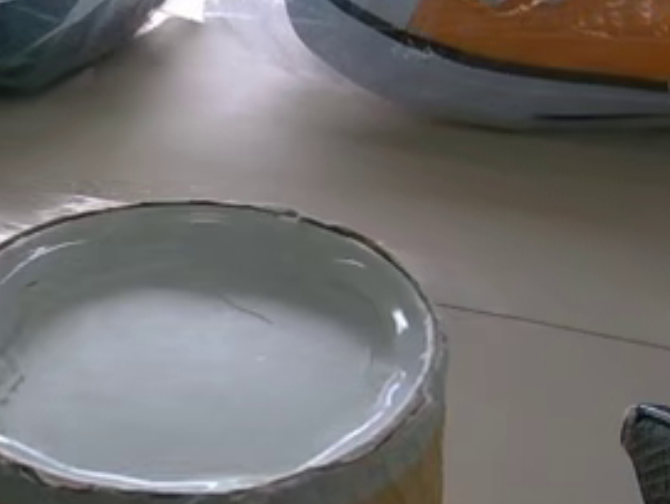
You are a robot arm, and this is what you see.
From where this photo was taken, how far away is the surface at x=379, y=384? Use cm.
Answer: ~9.3 cm
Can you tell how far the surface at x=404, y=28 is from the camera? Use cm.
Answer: ~32.9 cm
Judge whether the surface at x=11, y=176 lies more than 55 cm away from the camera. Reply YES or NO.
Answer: NO
